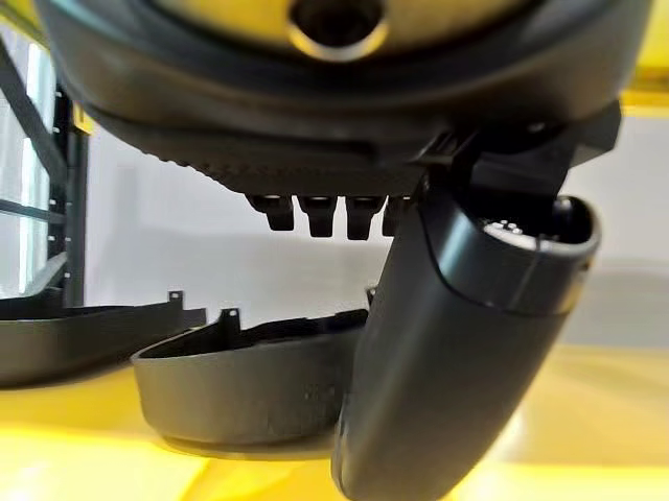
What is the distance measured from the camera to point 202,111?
0.052m

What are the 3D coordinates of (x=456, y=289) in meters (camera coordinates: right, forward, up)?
(0.022, 0.065, -0.005)

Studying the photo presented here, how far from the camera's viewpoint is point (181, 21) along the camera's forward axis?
0.141 ft

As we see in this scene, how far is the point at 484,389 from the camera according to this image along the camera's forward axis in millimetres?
70

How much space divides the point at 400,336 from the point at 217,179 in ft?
0.195

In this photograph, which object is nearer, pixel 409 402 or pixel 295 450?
pixel 409 402

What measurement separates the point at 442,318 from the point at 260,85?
2.15 inches

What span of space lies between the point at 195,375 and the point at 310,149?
0.101m

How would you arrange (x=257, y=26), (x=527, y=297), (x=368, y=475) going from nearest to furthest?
(x=257, y=26) → (x=527, y=297) → (x=368, y=475)

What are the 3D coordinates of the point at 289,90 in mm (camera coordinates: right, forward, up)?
(-10, 49, 27)

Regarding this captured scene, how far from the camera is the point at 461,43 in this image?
0.153 feet

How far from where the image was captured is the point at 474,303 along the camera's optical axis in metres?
0.065

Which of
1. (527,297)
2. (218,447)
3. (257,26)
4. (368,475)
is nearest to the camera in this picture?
(257,26)

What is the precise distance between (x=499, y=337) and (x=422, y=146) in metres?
0.042

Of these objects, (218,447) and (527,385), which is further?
(218,447)

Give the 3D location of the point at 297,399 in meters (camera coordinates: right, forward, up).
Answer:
(-0.020, 0.117, -0.050)

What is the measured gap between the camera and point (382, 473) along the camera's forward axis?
0.285ft

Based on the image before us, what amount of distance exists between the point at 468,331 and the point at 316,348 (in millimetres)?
60

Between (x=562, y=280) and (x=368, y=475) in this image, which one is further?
(x=368, y=475)

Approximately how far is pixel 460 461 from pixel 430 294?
0.047 metres

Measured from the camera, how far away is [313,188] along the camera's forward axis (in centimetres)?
8.9

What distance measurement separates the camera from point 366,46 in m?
0.045

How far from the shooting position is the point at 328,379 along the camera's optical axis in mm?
114
